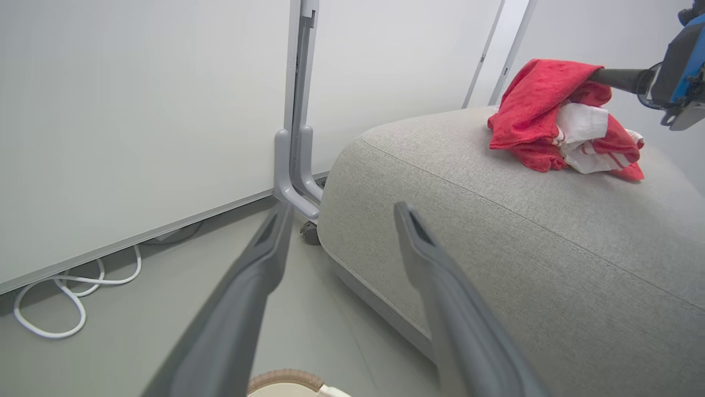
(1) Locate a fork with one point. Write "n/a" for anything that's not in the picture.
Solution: n/a
(2) Find out if the spot at (183, 118) is farther than 20 cm from the camera
Yes or no?
Solution: Yes
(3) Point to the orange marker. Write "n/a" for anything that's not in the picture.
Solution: n/a
(4) Compute the norm of the vector from the spot at (565, 250) to the spot at (534, 287).
Solution: About 4.8 cm
